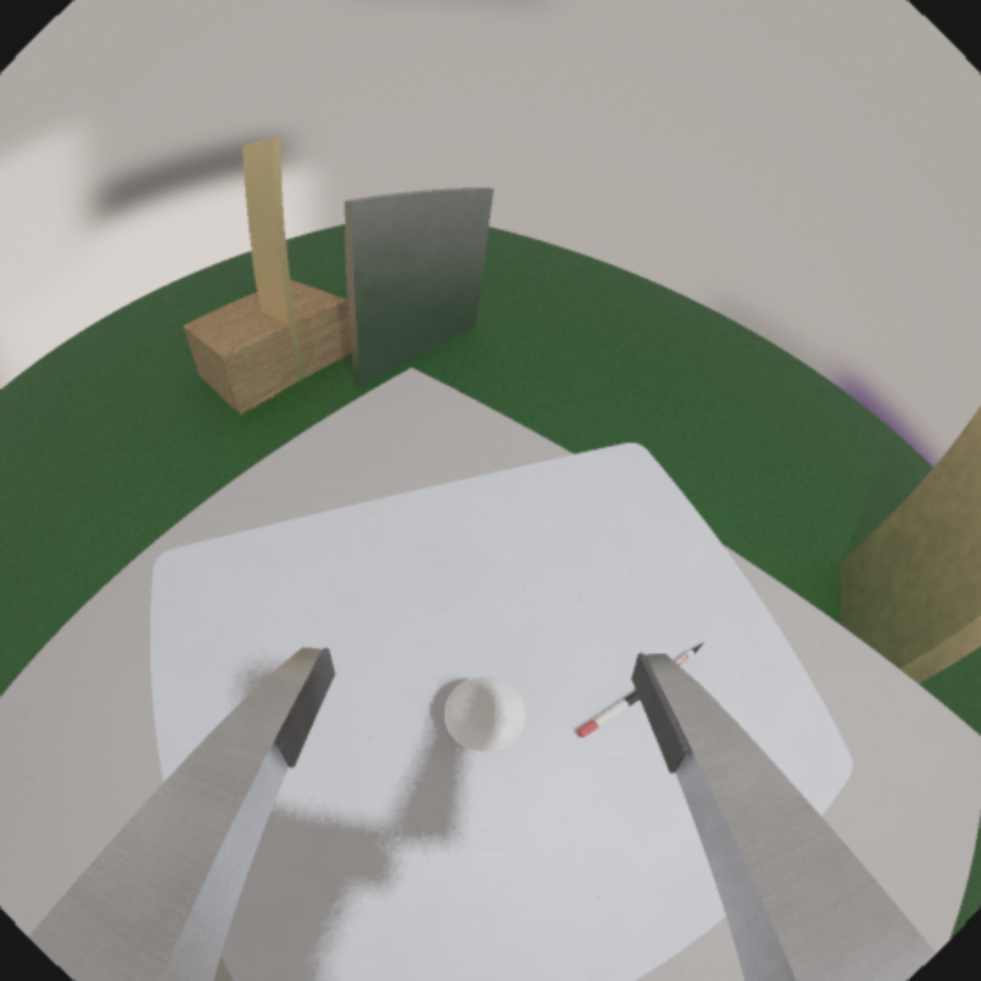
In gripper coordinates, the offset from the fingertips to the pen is 0.094 meters right, 0.122 meters down and 0.095 meters forward.
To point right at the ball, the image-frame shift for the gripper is down.
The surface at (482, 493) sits 0.245 meters from the gripper's fingertips.
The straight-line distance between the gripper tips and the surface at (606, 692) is 0.181 meters.
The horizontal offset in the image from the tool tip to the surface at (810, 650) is 0.302 meters right.
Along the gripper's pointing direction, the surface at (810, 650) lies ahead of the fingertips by 0.127 meters.
